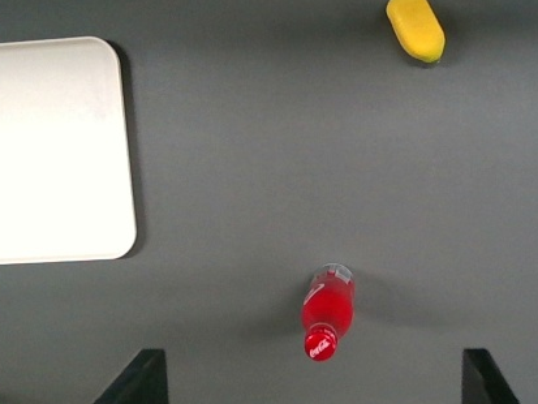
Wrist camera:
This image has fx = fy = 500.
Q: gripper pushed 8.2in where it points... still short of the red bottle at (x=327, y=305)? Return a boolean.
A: true
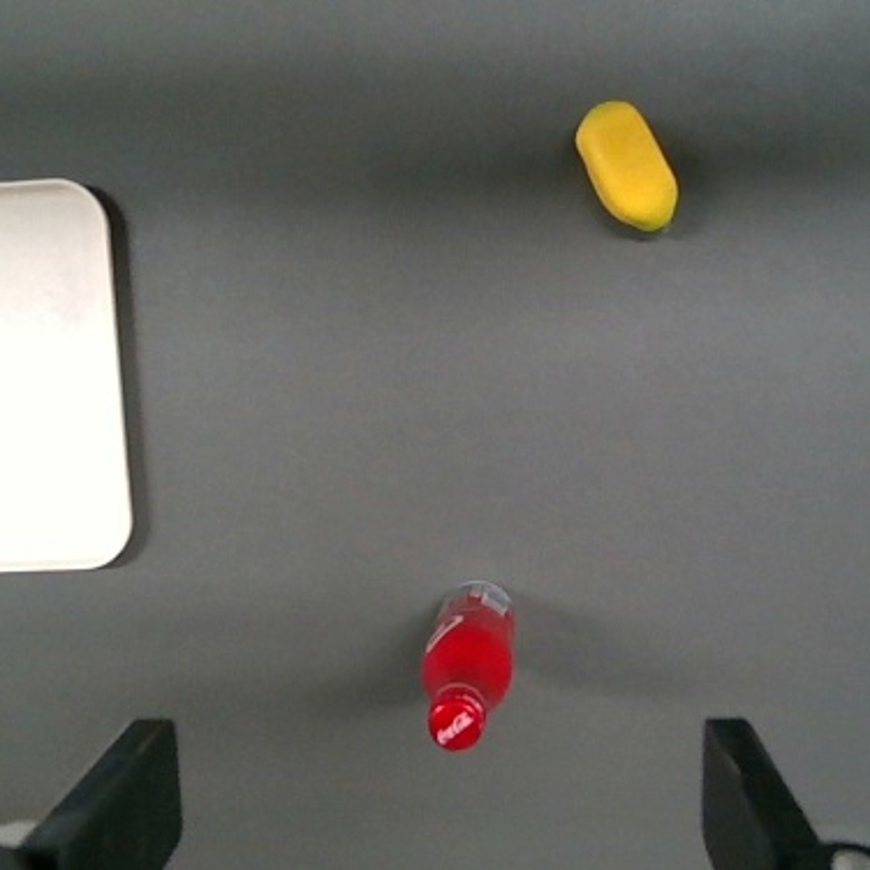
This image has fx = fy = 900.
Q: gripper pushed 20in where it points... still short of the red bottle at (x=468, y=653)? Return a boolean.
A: false
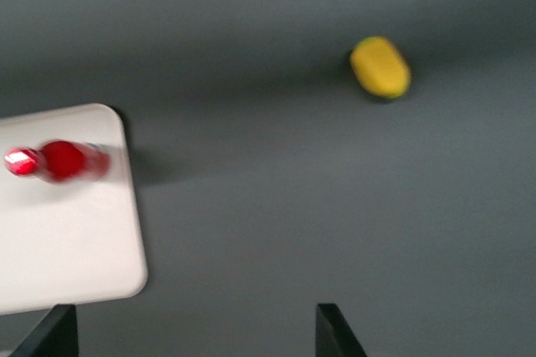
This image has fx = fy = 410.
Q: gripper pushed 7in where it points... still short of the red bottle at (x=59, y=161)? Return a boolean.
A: true
